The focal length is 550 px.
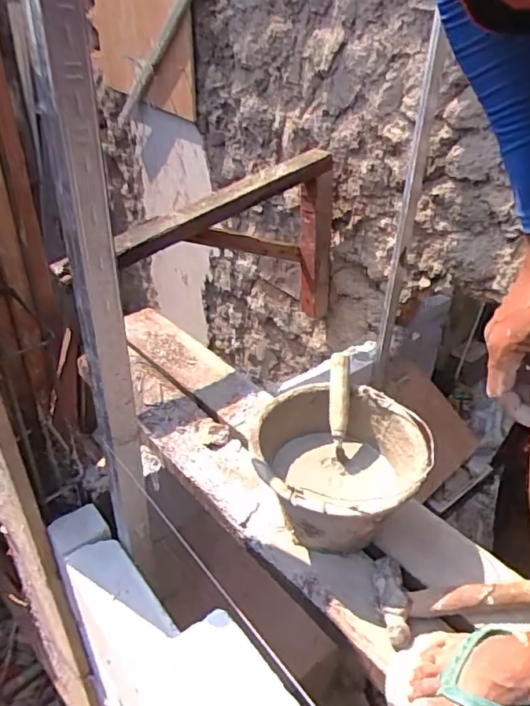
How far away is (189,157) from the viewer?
1779mm

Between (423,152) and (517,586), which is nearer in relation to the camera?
(517,586)

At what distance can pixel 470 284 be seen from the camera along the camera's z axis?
3.724 feet

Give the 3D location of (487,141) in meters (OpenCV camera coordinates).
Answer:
(0.408, -0.388, 1.010)

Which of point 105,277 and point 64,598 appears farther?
point 64,598

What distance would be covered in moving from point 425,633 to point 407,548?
0.382 ft

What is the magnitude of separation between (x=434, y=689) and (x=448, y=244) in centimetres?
81.6

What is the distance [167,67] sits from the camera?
1.663 m

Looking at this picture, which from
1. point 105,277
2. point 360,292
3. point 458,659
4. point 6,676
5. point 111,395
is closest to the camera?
point 105,277

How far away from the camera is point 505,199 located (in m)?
1.020

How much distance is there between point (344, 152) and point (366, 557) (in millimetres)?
900

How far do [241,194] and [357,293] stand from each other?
410 millimetres

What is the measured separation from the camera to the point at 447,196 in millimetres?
1110

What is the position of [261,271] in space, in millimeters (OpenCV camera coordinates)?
(-11, -249, 1683)

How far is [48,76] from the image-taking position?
0.427 metres

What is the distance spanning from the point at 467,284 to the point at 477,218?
0.451 ft

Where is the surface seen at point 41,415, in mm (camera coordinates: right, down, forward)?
(-359, 100, 882)

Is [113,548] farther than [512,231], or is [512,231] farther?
[512,231]

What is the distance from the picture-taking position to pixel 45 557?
81.1cm

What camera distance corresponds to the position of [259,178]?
118.3 centimetres

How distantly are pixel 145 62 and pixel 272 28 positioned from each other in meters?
0.579

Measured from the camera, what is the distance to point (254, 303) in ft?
5.887

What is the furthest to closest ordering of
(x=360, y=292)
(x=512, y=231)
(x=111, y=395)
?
(x=360, y=292), (x=512, y=231), (x=111, y=395)
